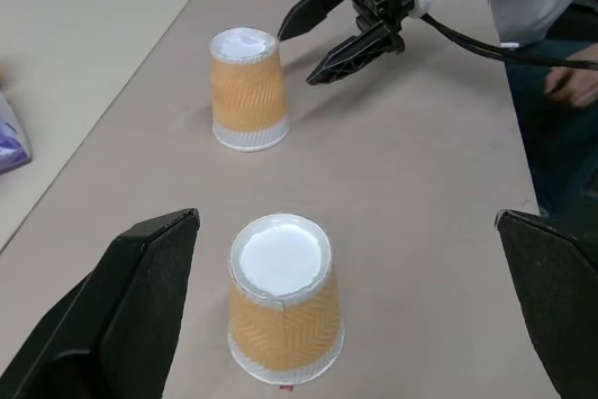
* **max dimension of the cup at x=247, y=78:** 10.0 cm
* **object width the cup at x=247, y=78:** 5.9 cm
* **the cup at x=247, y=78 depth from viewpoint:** 34.8 cm
